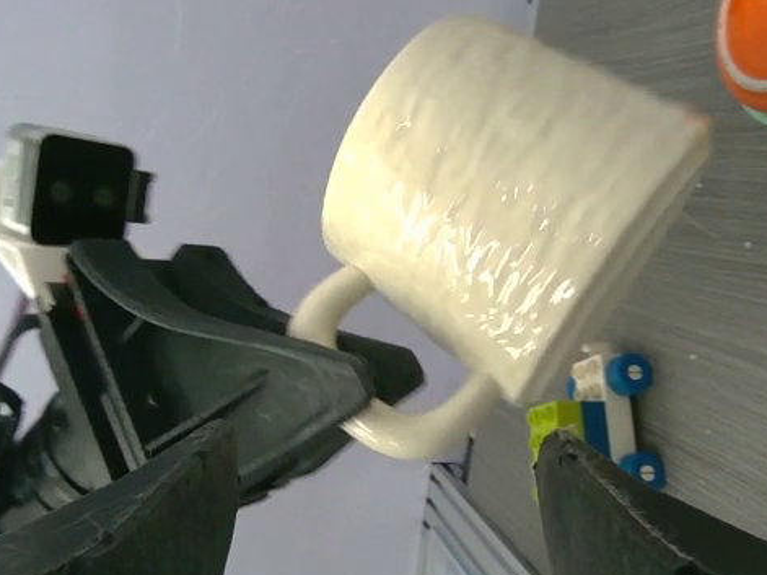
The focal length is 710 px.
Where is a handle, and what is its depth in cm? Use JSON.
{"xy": [406, 435], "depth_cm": 19.5}
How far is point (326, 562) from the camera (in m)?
0.792
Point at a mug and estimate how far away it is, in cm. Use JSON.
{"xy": [517, 166], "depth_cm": 17.0}
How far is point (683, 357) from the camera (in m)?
0.427
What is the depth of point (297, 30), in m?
0.625
